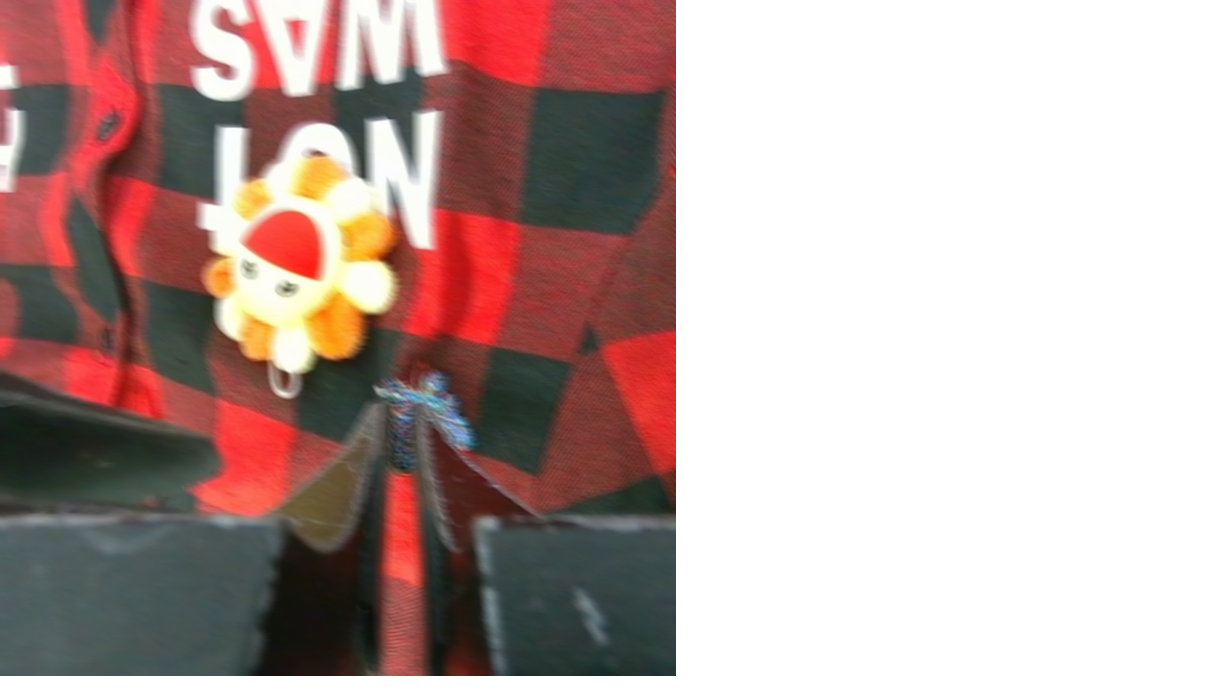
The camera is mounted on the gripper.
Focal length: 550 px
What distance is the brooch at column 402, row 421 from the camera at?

Approximately 14.1 centimeters.

